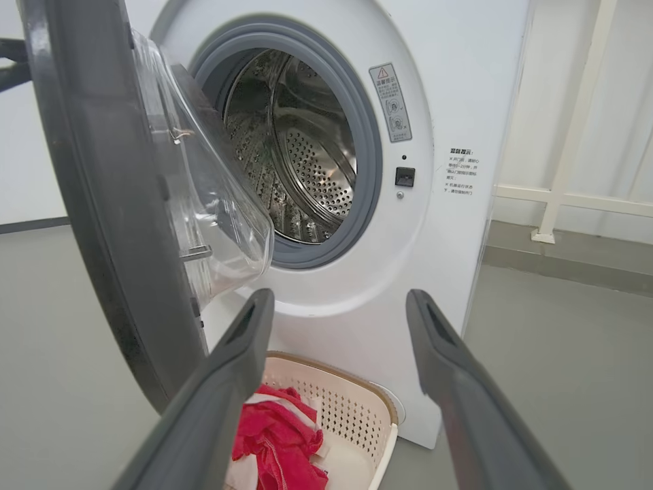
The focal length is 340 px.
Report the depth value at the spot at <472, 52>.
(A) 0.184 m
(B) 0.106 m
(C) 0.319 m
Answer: C
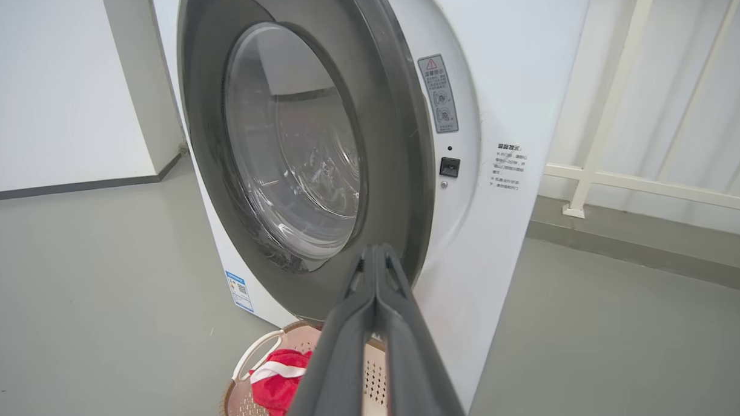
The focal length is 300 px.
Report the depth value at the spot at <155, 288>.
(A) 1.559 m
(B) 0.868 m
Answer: B
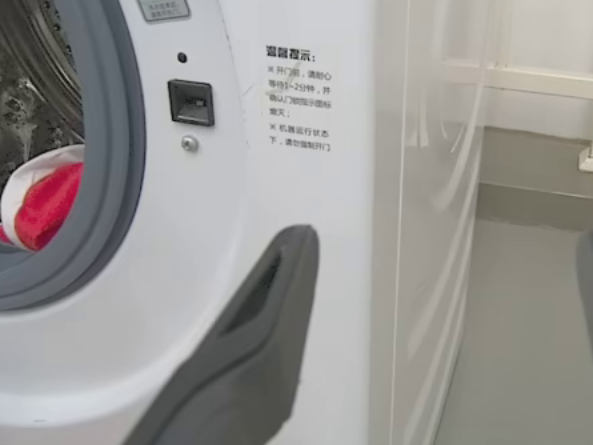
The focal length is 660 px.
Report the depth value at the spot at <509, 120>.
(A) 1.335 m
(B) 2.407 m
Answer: A
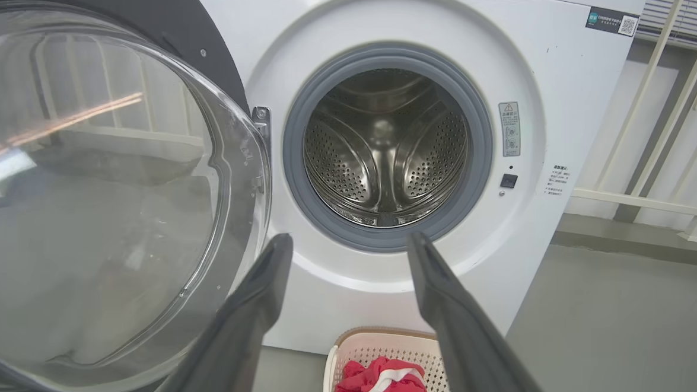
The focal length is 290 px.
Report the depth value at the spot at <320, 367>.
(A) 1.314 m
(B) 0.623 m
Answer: B
